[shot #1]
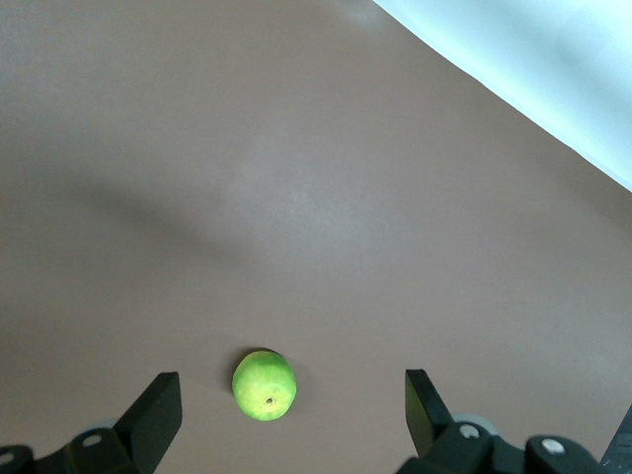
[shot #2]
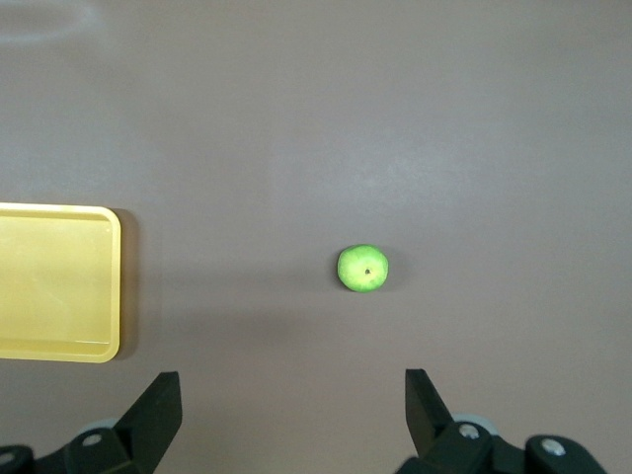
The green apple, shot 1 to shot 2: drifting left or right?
right
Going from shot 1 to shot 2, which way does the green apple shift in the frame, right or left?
right
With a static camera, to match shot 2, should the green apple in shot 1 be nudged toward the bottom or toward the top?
toward the top
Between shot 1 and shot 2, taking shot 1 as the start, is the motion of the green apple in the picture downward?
no
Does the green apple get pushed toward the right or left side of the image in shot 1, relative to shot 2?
left
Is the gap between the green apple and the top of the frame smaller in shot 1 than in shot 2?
no
